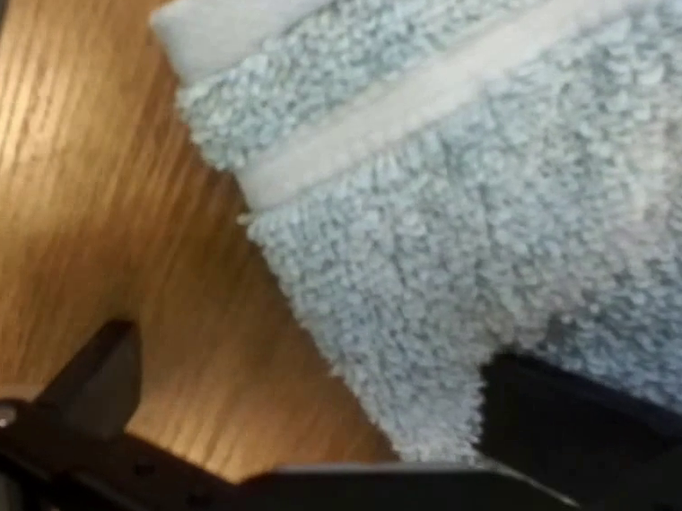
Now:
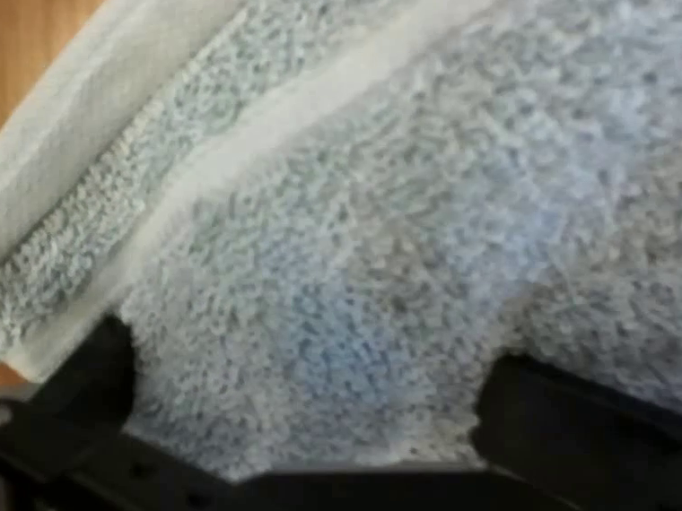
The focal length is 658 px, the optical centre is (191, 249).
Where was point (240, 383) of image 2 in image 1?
out of view
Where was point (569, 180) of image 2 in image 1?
out of view
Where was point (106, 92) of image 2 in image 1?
out of view
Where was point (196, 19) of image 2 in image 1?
out of view
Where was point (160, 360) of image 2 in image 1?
out of view
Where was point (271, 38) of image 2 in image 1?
out of view
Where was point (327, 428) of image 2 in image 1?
out of view
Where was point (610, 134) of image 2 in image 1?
out of view
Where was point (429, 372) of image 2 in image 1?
out of view
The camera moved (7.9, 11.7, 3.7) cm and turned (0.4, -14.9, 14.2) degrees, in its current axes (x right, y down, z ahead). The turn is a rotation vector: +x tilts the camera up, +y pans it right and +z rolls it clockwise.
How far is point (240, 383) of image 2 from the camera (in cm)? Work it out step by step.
Same point in image 1: out of view, so can't triangulate
Depth ≈ 13.2 cm
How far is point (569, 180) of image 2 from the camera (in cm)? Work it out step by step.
Same point in image 1: out of view, so can't triangulate
Depth ≈ 10.9 cm
